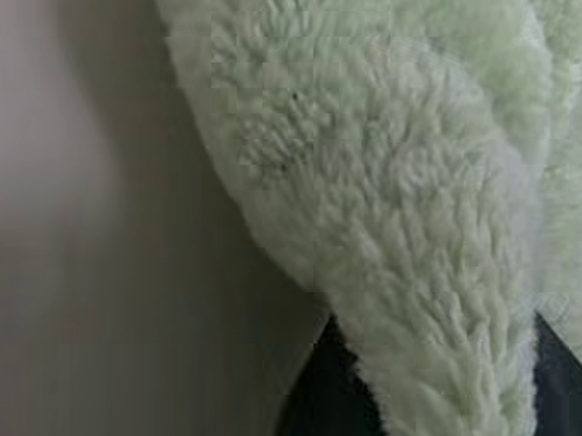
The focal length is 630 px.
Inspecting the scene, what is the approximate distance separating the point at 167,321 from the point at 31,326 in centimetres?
1.5

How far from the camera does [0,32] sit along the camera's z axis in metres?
0.082

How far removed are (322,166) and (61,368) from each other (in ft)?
0.128

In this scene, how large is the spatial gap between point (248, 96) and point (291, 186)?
1.1 centimetres

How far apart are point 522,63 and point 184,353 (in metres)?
0.061

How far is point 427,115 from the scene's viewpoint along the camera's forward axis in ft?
0.215

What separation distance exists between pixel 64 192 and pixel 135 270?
0.50 inches

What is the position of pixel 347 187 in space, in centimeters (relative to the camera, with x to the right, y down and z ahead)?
(0.6, -0.3, 6.2)

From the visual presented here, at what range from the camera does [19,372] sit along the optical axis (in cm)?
7.3

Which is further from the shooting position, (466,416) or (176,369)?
(176,369)

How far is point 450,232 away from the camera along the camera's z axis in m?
0.059

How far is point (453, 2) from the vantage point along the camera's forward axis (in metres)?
0.080

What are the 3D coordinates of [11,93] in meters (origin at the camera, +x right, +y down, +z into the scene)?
(-0.034, -0.015, 0.081)

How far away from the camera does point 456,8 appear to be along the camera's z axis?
0.264 feet

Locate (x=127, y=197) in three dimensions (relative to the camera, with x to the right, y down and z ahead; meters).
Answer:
(-0.021, -0.003, 0.083)

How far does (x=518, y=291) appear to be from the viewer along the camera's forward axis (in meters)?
0.059

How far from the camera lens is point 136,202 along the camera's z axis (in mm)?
84

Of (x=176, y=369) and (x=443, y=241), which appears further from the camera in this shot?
(x=176, y=369)

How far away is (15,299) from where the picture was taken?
7.5 centimetres

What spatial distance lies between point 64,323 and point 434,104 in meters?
0.050

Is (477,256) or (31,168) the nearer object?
(477,256)
